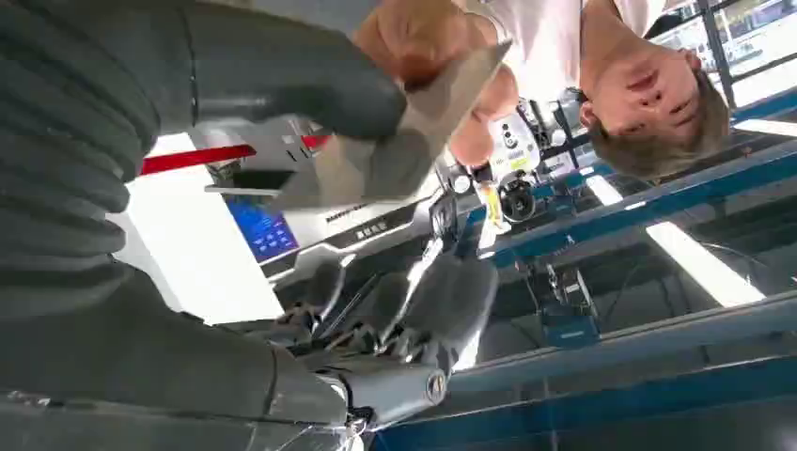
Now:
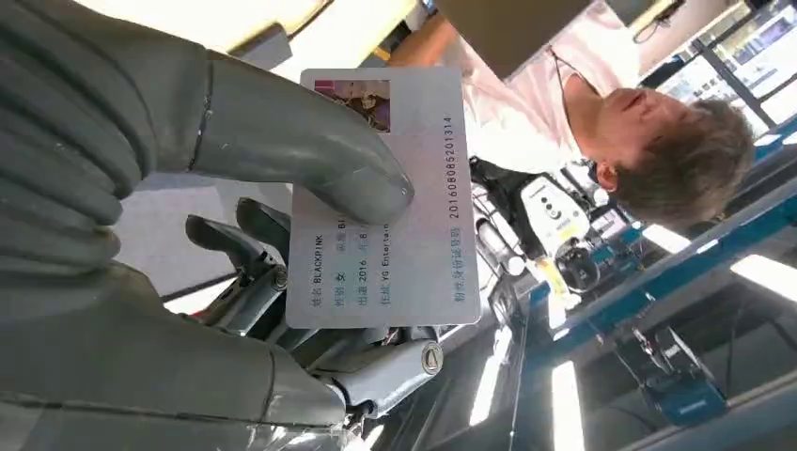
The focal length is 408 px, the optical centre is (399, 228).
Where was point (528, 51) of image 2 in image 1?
out of view
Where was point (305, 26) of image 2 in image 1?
out of view
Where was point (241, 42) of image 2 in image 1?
out of view
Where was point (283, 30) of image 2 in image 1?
out of view
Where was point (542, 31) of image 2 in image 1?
out of view
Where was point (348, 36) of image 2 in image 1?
out of view
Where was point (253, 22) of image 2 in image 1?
out of view
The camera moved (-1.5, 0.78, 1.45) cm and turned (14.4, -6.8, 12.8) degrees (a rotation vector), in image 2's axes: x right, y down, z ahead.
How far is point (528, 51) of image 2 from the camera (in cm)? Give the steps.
In image 1: out of view, so can't triangulate
Estimated depth: about 29.1 cm
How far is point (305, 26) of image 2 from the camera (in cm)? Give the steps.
In image 1: out of view, so can't triangulate
Estimated depth: about 50.5 cm
